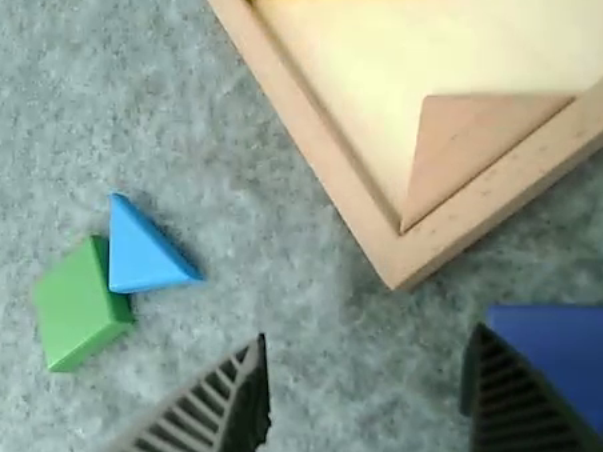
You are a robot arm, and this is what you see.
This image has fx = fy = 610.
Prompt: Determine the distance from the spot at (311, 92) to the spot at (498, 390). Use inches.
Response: ~3.7in

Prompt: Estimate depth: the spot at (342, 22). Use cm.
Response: ~16.7cm

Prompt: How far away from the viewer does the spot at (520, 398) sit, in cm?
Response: ~9.9cm

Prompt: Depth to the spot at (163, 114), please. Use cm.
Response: ~19.5cm

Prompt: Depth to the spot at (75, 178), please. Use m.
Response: ~0.211m

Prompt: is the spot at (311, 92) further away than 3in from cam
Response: yes

